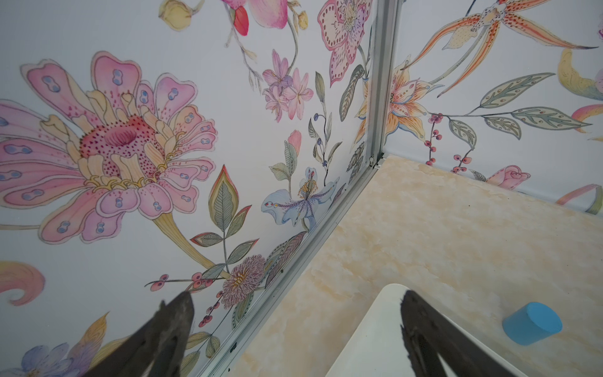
In the gripper's forward direction, the gap from the tips to the small blue cylinder measures 8.2 centimetres.
Measured against the claw, the small blue cylinder lies right.
Aiming the end effector at the small blue cylinder requires, in the camera image, a move down.
